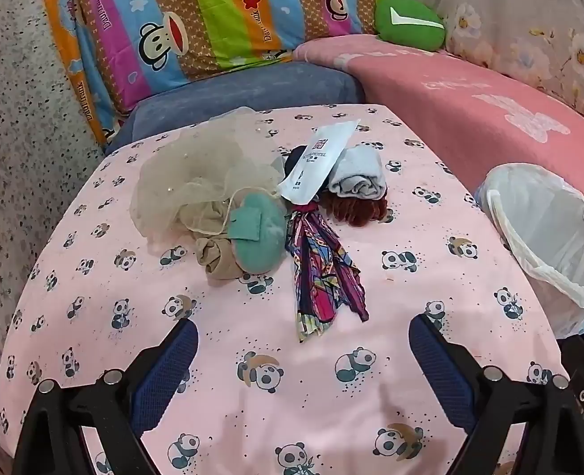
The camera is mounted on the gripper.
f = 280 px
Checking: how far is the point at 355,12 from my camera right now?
Roughly 921 mm from the viewpoint.
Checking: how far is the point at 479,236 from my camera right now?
Roughly 254 mm from the viewpoint.
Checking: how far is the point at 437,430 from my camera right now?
Roughly 139 mm from the viewpoint.
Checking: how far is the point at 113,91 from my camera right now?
Roughly 731 mm from the viewpoint.
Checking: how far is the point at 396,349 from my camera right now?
Roughly 190 mm from the viewpoint.
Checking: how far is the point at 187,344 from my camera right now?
Roughly 105 mm from the viewpoint.
